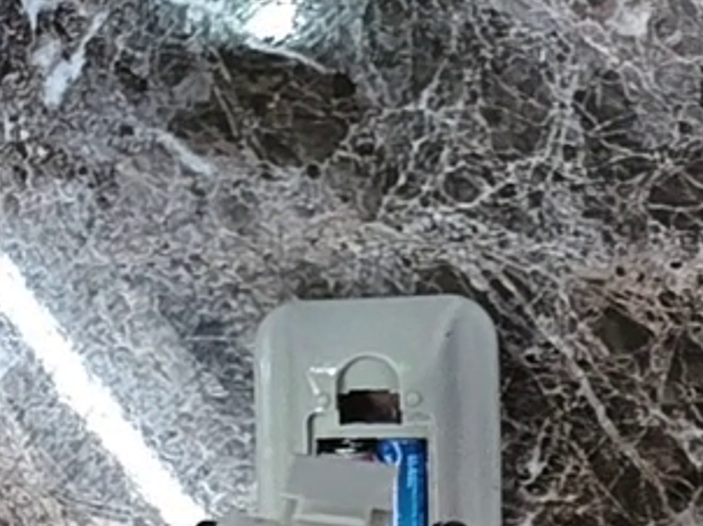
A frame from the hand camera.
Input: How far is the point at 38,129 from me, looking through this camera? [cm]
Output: 19.1
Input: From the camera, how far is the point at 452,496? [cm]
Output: 14.8
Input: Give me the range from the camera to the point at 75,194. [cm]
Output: 18.8
